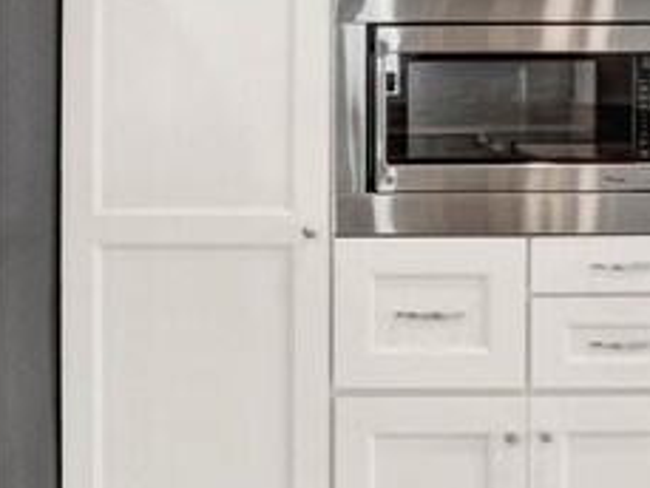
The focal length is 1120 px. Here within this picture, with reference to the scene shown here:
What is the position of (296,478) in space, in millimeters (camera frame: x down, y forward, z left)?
(462, 2277, 55)

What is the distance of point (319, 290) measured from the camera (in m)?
2.24

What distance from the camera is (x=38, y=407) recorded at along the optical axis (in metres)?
2.17

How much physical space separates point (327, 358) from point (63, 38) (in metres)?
0.83

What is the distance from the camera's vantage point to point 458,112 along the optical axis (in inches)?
88.0

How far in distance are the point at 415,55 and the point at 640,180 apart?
0.51 metres

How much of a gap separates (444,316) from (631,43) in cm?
66

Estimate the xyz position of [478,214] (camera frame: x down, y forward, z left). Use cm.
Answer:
(-6, 223, -31)

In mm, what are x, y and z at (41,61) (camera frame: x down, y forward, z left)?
(-352, 2125, 542)

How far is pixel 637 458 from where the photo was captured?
2.26 m

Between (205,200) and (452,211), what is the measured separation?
49 centimetres

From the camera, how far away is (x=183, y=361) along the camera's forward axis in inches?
89.2

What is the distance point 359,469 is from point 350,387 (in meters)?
0.17

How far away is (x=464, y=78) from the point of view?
2228 mm

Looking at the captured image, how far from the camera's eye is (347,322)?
7.36ft

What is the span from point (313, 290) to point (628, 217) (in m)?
0.65

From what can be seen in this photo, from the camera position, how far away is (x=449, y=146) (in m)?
2.24

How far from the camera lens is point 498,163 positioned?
2.23m
